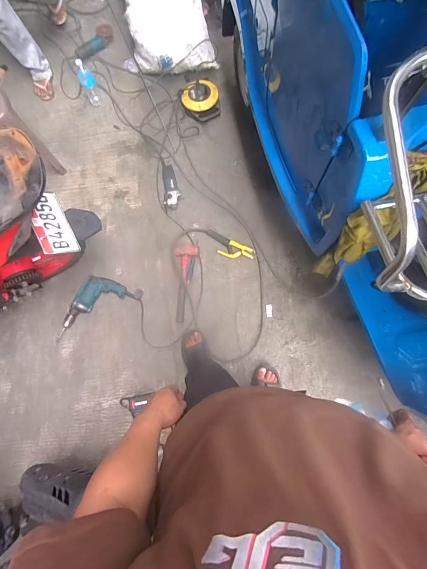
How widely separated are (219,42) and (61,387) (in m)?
1.932

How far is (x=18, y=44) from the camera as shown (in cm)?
149.3

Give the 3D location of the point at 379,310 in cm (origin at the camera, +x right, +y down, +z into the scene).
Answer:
(57.6, 8.7, 109.2)

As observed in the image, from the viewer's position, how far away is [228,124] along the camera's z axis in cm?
163.4

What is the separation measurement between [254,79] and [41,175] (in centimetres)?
89.4

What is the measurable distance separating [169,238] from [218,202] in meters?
0.308

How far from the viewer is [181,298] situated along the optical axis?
1.426 m

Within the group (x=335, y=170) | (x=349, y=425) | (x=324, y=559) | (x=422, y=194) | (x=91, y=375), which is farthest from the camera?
(x=91, y=375)

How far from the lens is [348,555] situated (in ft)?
0.601

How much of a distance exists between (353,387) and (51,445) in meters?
1.283

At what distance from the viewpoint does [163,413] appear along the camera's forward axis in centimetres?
57.3

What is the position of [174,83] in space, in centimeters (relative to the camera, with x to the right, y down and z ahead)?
(-22.7, -115.9, 168.8)

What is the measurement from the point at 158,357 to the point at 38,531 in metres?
1.112

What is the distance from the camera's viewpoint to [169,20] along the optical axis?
1.496 m

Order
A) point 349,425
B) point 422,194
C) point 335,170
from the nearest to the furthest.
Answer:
point 349,425
point 422,194
point 335,170

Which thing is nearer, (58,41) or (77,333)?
(77,333)

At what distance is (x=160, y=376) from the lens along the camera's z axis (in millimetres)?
1360

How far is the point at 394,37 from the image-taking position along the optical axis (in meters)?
0.911

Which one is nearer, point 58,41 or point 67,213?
point 67,213

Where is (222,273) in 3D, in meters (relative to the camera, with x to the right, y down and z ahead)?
(0.038, -0.056, 1.447)

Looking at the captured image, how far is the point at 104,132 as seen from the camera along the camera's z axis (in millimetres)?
1673

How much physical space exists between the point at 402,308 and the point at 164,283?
0.967 meters

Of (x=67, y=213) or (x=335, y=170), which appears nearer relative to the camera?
(x=335, y=170)
